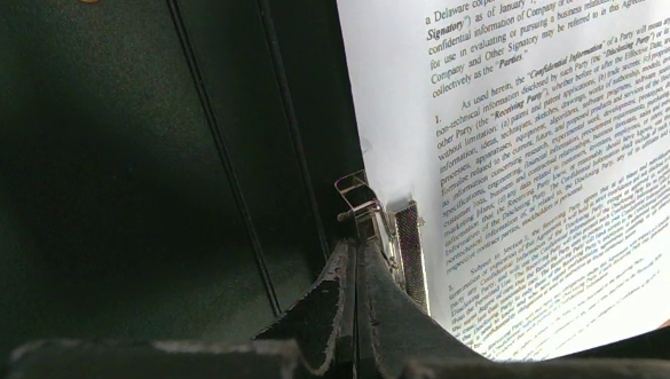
- depth to the spot at pixel column 44, row 7: 9.5 centimetres
- closest to lens, the files at column 553, row 121 or the folder at column 39, row 213: the folder
- depth reading for the spot at pixel column 5, row 270: 10.6 centimetres
